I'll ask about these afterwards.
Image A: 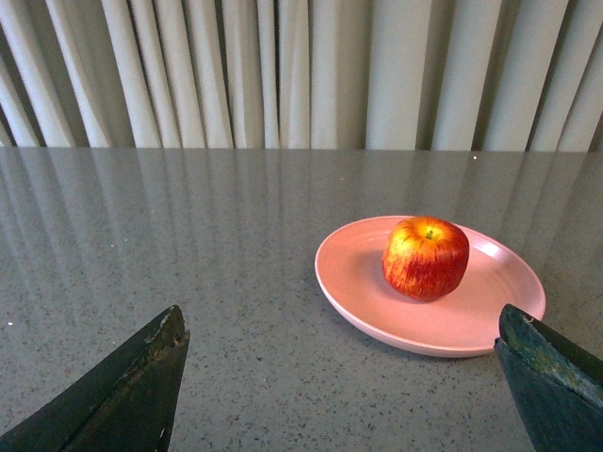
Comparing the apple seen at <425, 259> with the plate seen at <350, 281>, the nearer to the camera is the apple.
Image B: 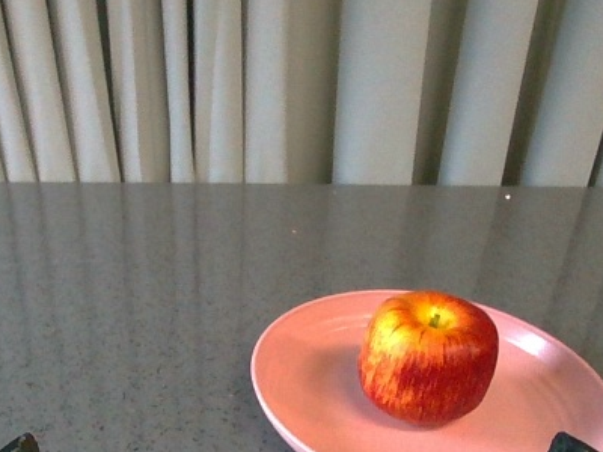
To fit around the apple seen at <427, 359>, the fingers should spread 7 centimeters.
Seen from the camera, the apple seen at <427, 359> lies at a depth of 29 centimeters.
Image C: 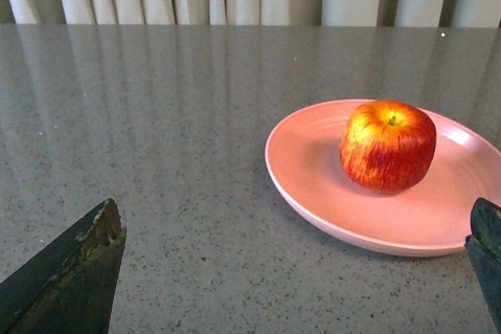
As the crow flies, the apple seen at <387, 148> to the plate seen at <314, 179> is 7 centimeters.
